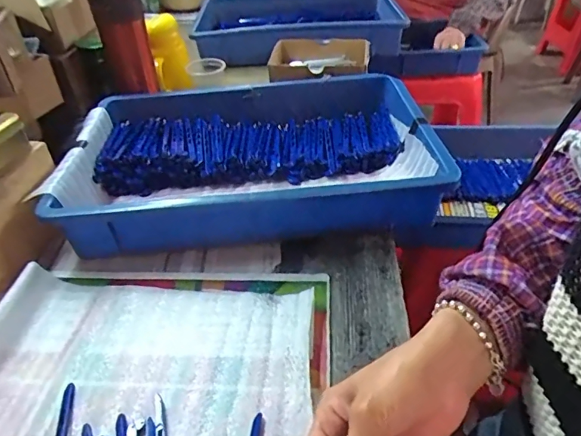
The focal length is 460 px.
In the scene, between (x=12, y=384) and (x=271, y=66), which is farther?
(x=271, y=66)

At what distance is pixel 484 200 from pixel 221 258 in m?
0.50

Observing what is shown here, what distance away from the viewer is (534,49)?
2.44 m

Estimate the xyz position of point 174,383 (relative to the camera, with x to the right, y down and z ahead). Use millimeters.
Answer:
(-97, 138, 388)

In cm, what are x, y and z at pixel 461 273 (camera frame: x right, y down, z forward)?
(12.7, 4.1, 34.5)

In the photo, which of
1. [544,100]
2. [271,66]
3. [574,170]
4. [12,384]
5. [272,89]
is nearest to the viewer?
[574,170]

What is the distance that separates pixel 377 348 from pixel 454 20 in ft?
3.66

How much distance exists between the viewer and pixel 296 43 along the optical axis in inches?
32.30

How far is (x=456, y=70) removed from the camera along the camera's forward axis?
3.959 ft

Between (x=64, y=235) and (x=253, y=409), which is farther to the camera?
(x=64, y=235)

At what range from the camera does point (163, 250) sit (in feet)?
1.65

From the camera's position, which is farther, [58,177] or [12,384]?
[58,177]

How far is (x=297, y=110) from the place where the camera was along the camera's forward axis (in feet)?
2.23

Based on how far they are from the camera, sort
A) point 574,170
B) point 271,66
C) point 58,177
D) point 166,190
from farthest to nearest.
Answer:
point 271,66 → point 166,190 → point 58,177 → point 574,170

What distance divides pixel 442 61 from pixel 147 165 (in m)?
0.91

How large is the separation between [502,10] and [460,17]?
0.13 m

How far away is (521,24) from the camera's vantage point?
245.0 cm

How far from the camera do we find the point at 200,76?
737 mm

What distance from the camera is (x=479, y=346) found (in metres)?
0.30

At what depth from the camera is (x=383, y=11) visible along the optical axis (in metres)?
1.10

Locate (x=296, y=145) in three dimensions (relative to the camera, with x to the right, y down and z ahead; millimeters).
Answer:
(8, -102, 656)

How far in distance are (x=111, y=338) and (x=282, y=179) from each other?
283 millimetres

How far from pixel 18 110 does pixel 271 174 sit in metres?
0.30
